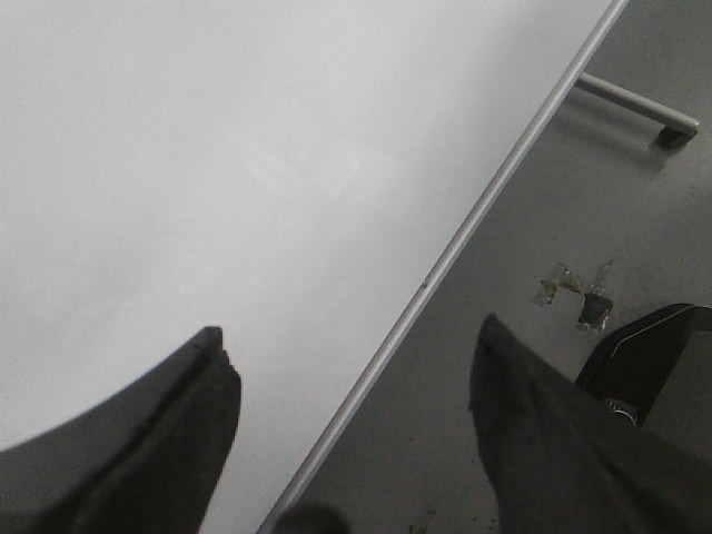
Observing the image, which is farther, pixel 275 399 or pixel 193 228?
pixel 275 399

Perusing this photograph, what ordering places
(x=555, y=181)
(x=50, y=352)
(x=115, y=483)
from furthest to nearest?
(x=555, y=181) → (x=50, y=352) → (x=115, y=483)

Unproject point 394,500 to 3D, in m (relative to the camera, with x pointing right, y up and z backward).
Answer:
(0.072, -0.496, -1.057)

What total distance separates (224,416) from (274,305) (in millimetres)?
263

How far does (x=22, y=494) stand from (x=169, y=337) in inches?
11.01

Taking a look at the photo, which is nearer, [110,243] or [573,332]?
[110,243]

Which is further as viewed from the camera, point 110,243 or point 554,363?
point 554,363

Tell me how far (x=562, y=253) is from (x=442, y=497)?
1.775 ft

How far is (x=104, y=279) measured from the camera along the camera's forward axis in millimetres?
298

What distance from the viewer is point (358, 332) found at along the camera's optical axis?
0.42m

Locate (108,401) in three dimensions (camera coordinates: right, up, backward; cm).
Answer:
(-3.9, -2.5, -8.5)

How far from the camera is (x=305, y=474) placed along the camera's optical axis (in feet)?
1.38

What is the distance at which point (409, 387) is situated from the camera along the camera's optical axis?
111.5 centimetres

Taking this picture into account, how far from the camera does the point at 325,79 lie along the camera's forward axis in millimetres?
350

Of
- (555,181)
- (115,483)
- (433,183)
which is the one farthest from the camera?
(555,181)

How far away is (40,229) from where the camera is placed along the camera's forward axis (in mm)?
274

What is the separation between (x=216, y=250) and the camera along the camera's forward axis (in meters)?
0.33

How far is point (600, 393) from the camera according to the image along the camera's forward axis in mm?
923

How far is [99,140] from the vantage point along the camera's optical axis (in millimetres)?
279

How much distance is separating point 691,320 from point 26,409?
96.3 centimetres

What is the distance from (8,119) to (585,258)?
1.08m

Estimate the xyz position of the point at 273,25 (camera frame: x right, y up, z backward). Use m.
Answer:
(-0.049, 0.126, -0.319)

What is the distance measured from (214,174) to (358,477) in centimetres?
92.0
